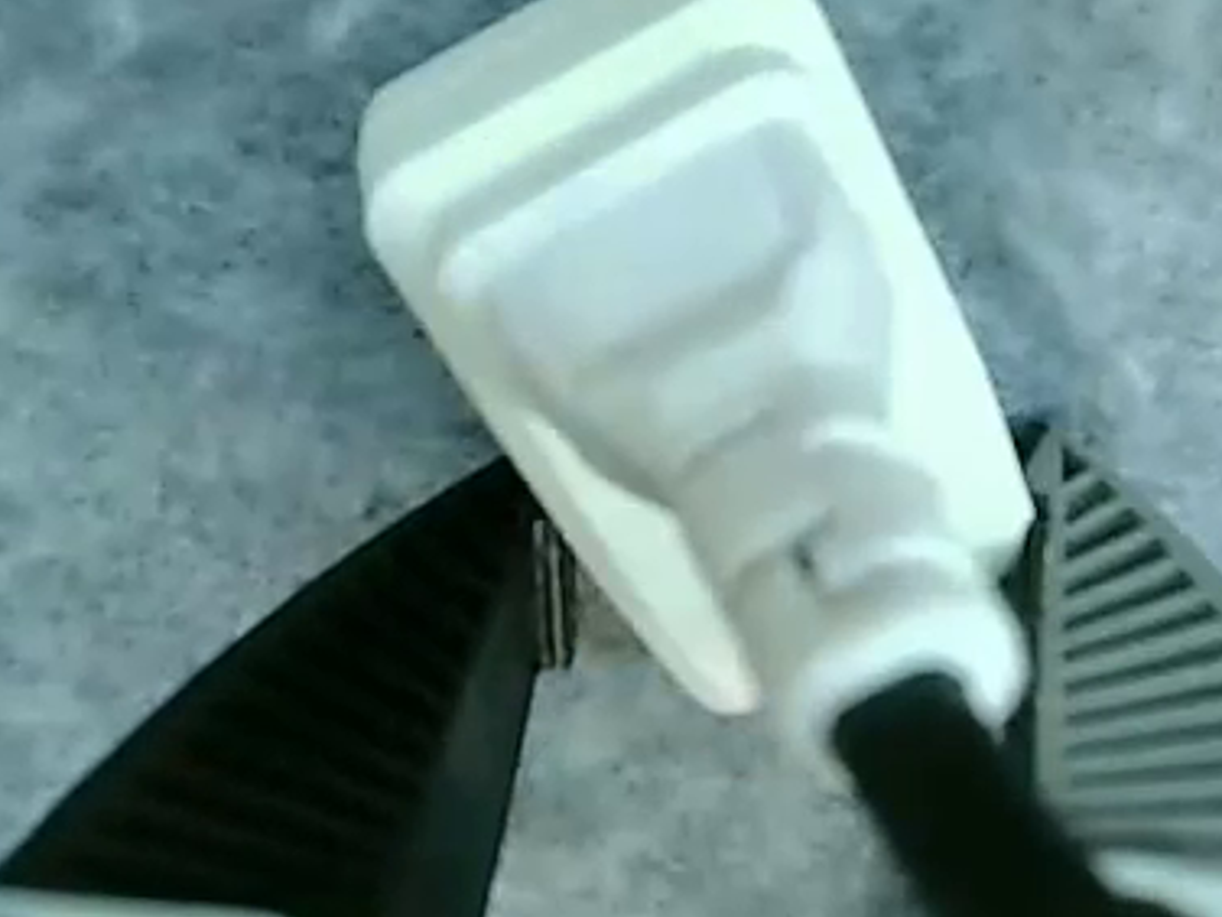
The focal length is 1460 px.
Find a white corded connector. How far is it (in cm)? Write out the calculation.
Position in the image: (648, 232)
Edge pixels: (534, 3), (876, 687)
Size in pixels = √((876 - 534)² + (687 - 3)²) = 765 px
Real size ≈ 4.7 cm
Distance from the camera = focal length × real size / size in pixels = 1460 × 4.7 / 765 = 9.0 cm
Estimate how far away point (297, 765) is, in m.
0.09
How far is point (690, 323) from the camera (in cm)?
8.7
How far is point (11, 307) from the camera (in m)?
0.11
